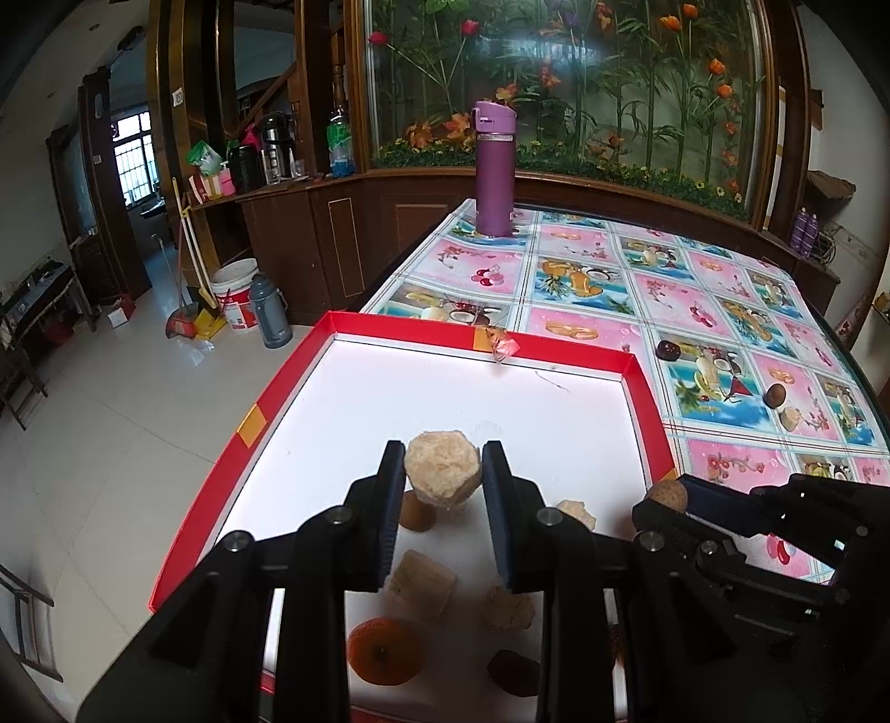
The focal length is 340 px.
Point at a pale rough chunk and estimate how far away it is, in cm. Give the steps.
Pixel: (443, 470)
Edges: (440, 431), (445, 508)
Apparent size = √((445 - 440)² + (508 - 431)²) = 77 px
Physical size ≈ 2.7 cm
Depth = focal length · physical size / apparent size = 340 · 2.7 / 77 = 11.9 cm
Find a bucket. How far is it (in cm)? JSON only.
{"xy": [230, 285], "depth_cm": 147.1}
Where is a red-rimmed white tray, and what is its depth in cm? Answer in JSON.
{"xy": [573, 412], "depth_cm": 23.4}
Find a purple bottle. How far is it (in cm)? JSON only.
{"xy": [493, 119], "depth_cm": 39.8}
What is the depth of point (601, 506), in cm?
17.6
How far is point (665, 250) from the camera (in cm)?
49.0
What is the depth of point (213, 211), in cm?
147.5
